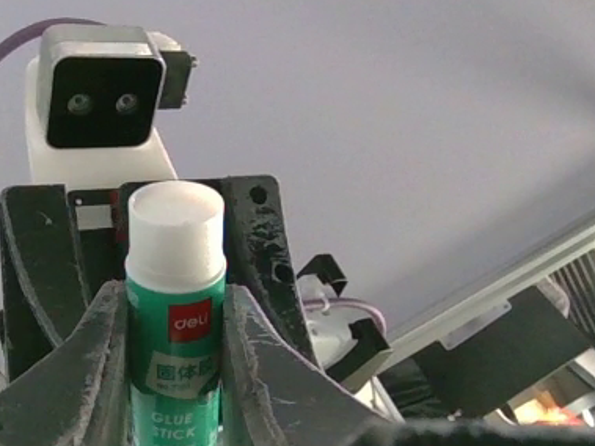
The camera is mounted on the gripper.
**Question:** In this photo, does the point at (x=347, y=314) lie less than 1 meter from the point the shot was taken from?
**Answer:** Yes.

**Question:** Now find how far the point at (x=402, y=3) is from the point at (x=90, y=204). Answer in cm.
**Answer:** 63.0 centimeters.

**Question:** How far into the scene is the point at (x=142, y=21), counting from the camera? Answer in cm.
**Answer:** 73.3 centimeters.

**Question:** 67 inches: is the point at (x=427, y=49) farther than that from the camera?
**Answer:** No.

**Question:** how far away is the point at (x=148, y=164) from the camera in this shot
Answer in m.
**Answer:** 0.271 meters.

